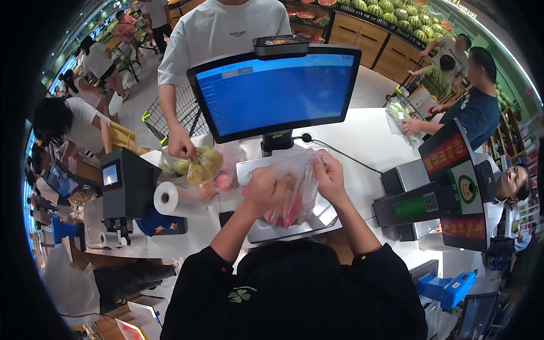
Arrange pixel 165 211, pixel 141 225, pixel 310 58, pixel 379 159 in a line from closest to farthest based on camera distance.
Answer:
pixel 310 58 → pixel 165 211 → pixel 141 225 → pixel 379 159

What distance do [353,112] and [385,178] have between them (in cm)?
41.4

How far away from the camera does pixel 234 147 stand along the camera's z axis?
24.61 inches

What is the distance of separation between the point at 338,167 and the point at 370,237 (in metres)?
0.190

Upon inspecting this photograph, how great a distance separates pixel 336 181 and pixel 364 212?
513mm

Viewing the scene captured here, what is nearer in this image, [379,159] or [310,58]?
[310,58]

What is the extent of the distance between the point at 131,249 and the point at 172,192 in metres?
0.522

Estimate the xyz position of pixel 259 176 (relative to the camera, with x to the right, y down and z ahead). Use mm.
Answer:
(-46, 3, 297)

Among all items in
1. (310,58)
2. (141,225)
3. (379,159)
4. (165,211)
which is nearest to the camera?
(310,58)

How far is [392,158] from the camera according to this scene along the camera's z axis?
32.46 inches

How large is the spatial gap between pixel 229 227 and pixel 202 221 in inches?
17.56

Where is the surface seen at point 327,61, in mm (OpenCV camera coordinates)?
(100, -273, 350)

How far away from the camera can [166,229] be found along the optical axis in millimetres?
595

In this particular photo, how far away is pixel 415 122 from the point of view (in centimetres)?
74.1

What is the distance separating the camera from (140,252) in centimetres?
56.3

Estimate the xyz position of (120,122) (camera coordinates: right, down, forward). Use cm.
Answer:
(-165.8, -53.1, 108.8)

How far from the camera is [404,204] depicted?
1.664 ft

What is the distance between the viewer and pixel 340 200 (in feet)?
1.118

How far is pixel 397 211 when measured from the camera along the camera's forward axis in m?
0.556

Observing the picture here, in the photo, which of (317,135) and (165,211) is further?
(317,135)

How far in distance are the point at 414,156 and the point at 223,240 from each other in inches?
41.25

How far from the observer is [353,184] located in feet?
2.552
